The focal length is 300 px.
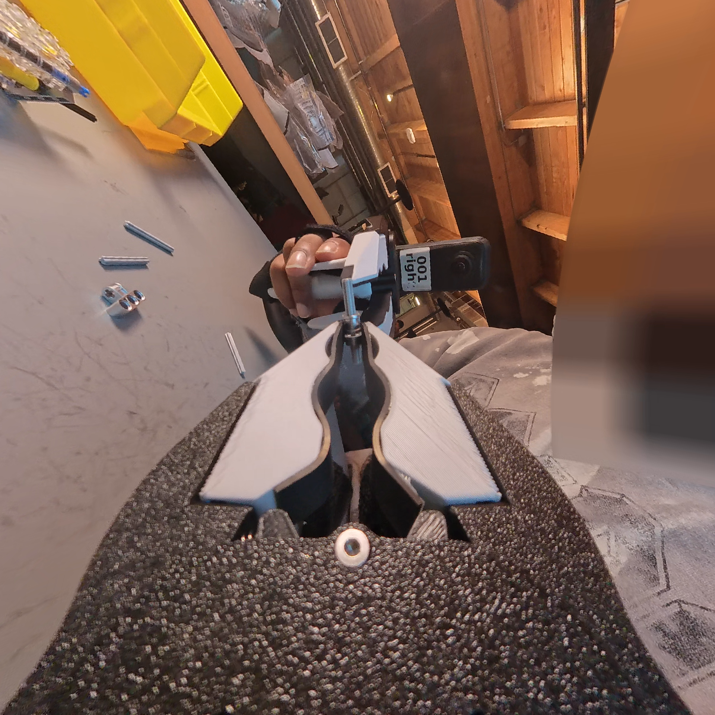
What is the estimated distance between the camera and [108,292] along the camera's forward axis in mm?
159

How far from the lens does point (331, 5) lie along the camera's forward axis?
4.96 meters

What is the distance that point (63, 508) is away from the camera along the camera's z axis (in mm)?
97

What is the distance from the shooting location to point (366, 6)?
14.568 feet

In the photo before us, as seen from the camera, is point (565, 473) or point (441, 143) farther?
point (441, 143)

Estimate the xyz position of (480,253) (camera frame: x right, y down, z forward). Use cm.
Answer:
(10.5, -8.9, 25.6)

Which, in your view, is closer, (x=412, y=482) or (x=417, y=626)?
(x=417, y=626)

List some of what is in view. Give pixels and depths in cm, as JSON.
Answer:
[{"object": "connector", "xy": [121, 301], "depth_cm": 15.8}]

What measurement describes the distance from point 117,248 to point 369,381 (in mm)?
191

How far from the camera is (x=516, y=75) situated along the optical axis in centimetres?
332.5

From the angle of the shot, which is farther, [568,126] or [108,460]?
[568,126]

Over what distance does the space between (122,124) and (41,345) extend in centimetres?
29.9

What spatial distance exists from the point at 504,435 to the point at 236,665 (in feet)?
0.23

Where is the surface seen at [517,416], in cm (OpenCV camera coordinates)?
(16.3, 6.1, 30.6)

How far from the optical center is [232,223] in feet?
1.51

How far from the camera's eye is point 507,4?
2.98 metres

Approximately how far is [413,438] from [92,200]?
249 millimetres

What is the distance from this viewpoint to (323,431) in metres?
0.08
